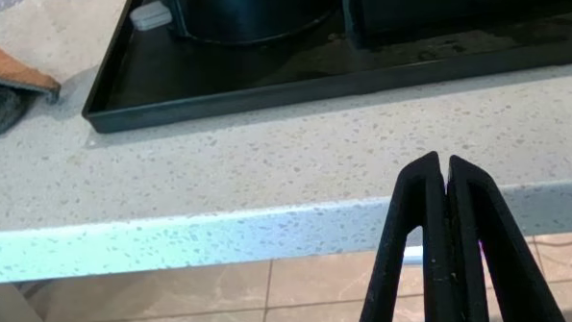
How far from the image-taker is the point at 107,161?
404 millimetres

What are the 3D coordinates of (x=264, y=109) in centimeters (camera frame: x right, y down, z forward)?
(-1.2, -3.4, 41.6)

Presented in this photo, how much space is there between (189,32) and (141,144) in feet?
0.389

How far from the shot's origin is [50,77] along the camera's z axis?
18.59 inches

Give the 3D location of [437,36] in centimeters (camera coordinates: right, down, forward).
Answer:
(11.0, -9.1, 44.4)

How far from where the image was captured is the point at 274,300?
1.402 meters

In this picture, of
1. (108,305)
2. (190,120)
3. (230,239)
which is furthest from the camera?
(108,305)

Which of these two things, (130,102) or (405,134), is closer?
(405,134)

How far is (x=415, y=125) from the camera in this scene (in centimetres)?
37.5

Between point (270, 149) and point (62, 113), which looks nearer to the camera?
point (270, 149)

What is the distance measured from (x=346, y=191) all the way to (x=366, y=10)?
169 millimetres

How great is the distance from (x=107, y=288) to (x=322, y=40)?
3.980 ft

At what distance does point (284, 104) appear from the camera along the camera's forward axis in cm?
41.5

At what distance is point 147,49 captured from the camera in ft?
1.636

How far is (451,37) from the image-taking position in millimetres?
441

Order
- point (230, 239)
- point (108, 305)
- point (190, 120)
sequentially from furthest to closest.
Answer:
1. point (108, 305)
2. point (190, 120)
3. point (230, 239)

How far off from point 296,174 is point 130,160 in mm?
107

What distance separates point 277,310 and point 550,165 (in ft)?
3.660

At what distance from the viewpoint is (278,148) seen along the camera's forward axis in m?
0.380

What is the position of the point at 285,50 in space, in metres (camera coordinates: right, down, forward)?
(0.001, -0.080, 0.467)

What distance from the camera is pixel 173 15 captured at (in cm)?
48.5

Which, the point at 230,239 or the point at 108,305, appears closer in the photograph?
the point at 230,239

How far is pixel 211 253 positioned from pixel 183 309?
1.128 meters
